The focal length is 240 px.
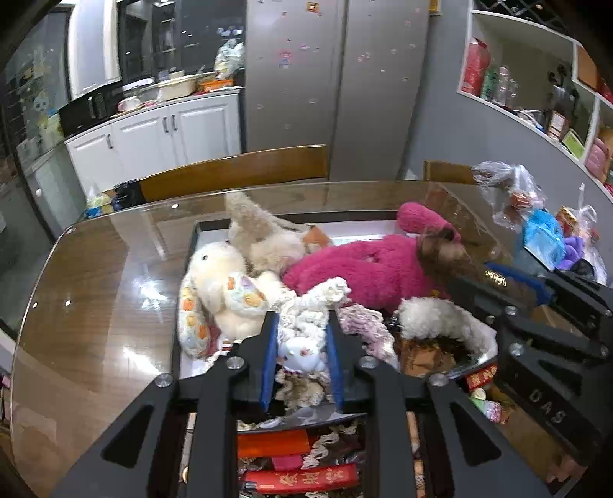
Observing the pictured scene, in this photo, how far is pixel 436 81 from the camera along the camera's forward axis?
0.825 metres

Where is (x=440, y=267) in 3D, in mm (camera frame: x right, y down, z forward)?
(93, 7, 136)

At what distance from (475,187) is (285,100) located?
2.836ft

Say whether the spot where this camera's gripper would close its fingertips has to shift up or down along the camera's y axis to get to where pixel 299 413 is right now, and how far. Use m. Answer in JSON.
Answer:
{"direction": "down", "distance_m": 0.067}

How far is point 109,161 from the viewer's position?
1136mm

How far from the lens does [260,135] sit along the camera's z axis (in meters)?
1.015

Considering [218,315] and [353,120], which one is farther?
[353,120]

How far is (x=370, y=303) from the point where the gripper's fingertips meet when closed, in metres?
0.064

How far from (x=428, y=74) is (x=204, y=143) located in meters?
1.424

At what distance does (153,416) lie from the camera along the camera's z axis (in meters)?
0.047

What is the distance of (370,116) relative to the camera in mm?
1023

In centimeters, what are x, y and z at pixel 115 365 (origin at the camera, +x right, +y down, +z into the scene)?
(-18.5, 11.0, 16.3)

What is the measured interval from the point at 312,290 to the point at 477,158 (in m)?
1.134

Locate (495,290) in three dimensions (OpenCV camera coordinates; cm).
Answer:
(11.6, 2.0, 10.3)

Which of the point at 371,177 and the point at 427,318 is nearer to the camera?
the point at 427,318

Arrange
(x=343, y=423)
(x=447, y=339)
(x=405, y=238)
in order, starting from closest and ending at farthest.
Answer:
(x=343, y=423) < (x=447, y=339) < (x=405, y=238)

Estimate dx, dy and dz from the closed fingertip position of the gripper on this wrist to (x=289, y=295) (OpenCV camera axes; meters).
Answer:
(-0.008, -0.005, 0.047)

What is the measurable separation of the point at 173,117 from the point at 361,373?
5.244ft

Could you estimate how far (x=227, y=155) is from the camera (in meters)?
1.430

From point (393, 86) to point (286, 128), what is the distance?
0.609 m

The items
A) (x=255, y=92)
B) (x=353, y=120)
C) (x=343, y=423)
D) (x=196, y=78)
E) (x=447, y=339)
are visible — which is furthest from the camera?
(x=196, y=78)

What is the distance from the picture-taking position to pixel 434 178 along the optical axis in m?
0.475

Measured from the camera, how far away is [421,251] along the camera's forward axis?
0.152 m

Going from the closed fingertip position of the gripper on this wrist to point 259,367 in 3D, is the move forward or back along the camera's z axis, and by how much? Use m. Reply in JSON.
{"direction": "back", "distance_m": 0.052}

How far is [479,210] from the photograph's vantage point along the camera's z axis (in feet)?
1.314

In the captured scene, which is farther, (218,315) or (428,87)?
(428,87)

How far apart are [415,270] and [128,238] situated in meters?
0.372
